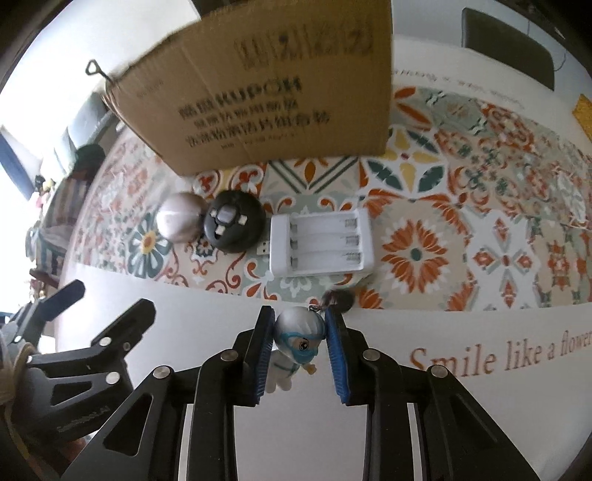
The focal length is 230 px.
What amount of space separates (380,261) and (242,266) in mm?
110

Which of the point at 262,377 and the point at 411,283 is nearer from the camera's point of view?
the point at 262,377

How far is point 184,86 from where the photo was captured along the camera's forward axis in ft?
0.387

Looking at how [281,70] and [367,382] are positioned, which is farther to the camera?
[281,70]

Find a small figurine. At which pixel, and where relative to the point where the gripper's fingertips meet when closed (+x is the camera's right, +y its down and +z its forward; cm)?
(299, 333), offset (-0.1, -0.2, -3.2)

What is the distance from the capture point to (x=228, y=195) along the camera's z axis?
18.2cm

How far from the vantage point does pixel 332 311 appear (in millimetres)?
109

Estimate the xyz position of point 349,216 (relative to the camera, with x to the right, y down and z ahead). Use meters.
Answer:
(0.038, -0.029, 0.167)

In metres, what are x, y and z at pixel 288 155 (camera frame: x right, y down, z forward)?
(-0.011, -0.094, 0.203)

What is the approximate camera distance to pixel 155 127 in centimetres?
15.5

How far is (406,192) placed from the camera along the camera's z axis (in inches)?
6.85

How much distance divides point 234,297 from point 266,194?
9.7cm

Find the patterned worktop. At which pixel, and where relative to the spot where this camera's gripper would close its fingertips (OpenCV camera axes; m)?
(462, 236), offset (0.131, -0.051, 0.022)

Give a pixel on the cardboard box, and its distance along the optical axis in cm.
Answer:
[258,96], 13.5 cm

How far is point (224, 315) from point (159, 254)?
0.359 ft

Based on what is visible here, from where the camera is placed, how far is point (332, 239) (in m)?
0.166

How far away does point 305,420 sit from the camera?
135 millimetres

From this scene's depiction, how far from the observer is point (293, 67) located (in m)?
0.110
